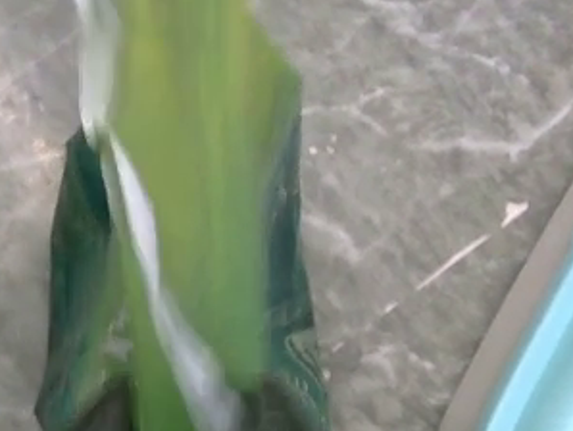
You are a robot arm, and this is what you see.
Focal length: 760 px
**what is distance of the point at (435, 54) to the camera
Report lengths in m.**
0.484 m

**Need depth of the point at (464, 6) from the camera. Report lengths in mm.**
497 mm

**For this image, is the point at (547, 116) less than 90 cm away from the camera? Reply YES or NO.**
YES

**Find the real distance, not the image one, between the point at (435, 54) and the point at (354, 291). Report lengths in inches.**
6.2 in

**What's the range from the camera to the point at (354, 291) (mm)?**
437 mm

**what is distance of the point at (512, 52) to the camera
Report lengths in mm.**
503 mm

